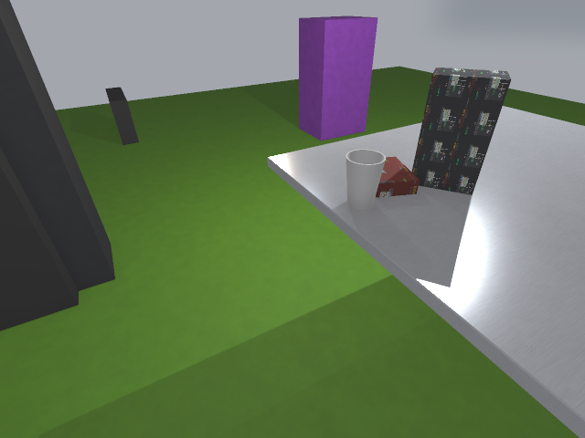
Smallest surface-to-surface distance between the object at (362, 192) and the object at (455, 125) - 124mm
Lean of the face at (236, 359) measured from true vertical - 90 deg
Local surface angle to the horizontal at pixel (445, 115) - 90 deg
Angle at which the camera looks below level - 34 deg
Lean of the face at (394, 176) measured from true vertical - 90 deg
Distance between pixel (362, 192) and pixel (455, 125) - 251mm
